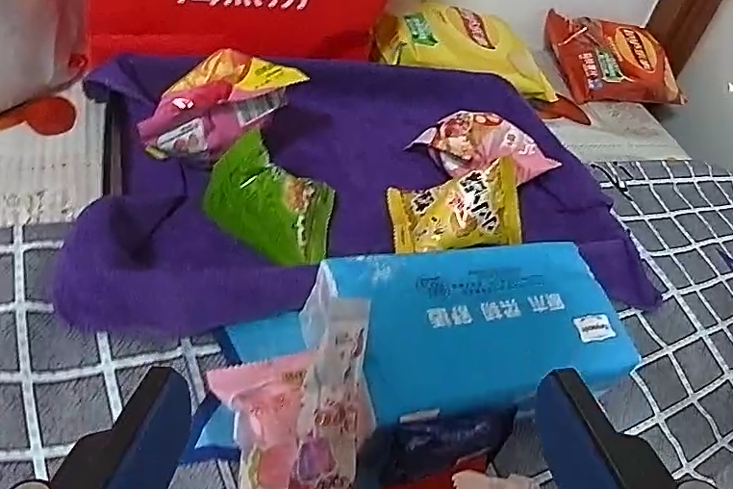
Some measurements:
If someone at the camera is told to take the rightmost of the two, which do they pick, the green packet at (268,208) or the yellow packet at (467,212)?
The yellow packet.
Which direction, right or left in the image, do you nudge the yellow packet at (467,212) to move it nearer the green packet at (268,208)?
Left.
